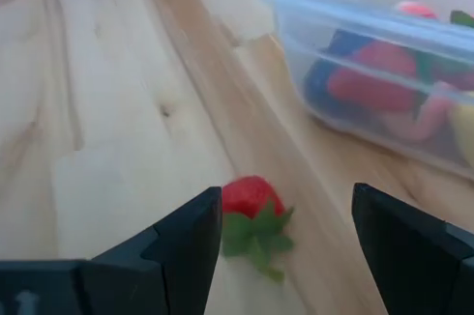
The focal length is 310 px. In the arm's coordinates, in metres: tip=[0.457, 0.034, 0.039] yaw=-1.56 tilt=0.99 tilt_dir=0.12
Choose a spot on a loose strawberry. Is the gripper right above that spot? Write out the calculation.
Loose strawberry: pixel (251, 204)
Going straight down, the gripper lands at: (290, 219)
Gap right in the image ≈ -0.014 m
Gap up in the image ≈ 0.003 m
Image right, in the arm's axes = (cos(yaw), sin(yaw)) = (cos(-1.56), sin(-1.56)) = (0.011, -1.000)
Image up, in the arm's axes = (-sin(yaw), cos(yaw)) = (1.000, 0.011)
Move = gap right · image right + gap up · image up = -0.014 · (0.011, -1.000) + 0.003 · (1.000, 0.011) = (0.003, 0.014) m
Goal = tip + move = (0.457, 0.034) + (0.003, 0.014) = (0.460, 0.048) m
Distance to move = √(0.003² + 0.014²) = 0.014 m
Lined up (within 0.02 m)? 0.014 < 0.02, so yes
